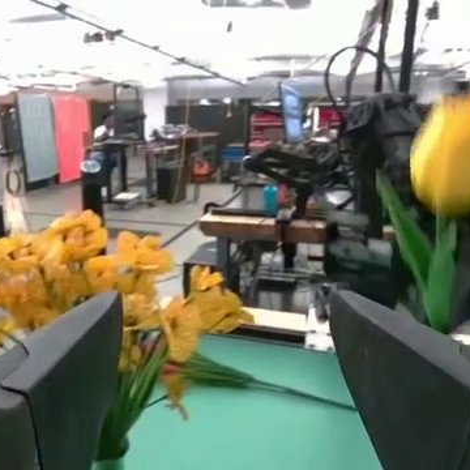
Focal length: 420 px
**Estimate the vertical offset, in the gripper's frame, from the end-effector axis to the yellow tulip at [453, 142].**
1.9 cm up

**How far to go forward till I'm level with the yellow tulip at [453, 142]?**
19.9 cm

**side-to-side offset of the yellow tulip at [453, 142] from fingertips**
16.8 cm to the right

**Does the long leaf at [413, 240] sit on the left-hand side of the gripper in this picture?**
no

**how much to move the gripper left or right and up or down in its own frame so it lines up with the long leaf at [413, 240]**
14.6 cm to the right, 4.9 cm down

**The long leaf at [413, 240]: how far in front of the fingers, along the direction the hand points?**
18.6 cm

